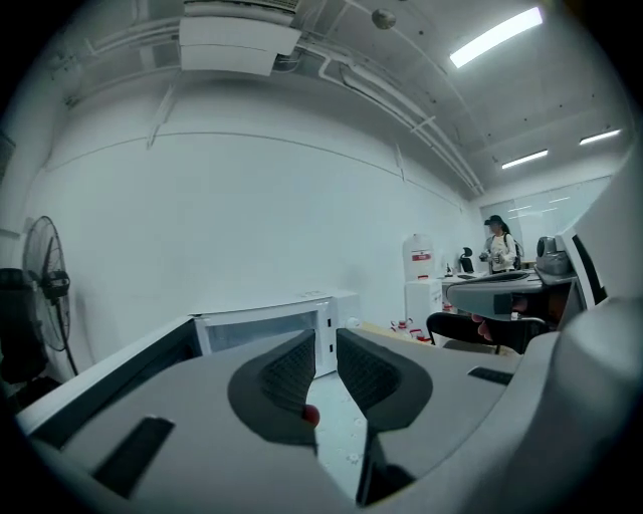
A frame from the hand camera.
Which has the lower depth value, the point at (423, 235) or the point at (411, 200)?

the point at (423, 235)

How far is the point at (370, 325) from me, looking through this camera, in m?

0.74 metres

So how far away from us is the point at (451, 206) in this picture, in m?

2.45 metres

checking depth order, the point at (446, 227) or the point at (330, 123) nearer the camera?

the point at (330, 123)

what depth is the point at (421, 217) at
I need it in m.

1.77 metres

